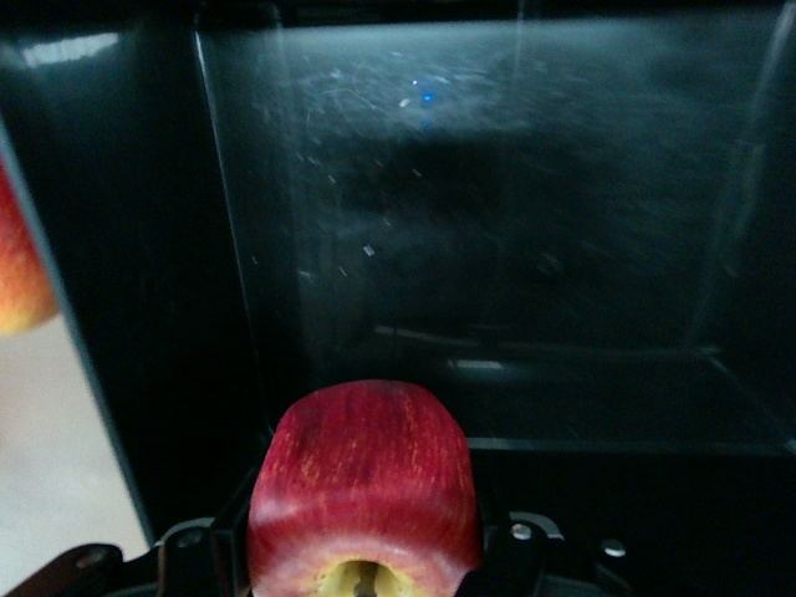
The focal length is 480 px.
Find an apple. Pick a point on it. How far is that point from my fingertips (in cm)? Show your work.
Where the fingertips would meet: at (371, 486), depth ≈ 16.4 cm
Apple: at (363, 510), depth ≈ 11.3 cm
Ahead = object depth - fingertip depth = 11.3 - 16.4 = -5.1 cm
Right of the fingertips ≈ 0.1 cm
Down from the fingertips ≈ -1.3 cm
Straight-line distance = √(ahead² + right² + down²) = √((-5.1)² + 0.1² + (-1.3)²) = 5.3 cm
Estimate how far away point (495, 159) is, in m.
0.207
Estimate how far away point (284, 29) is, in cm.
19.0
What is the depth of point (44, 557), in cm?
35.2
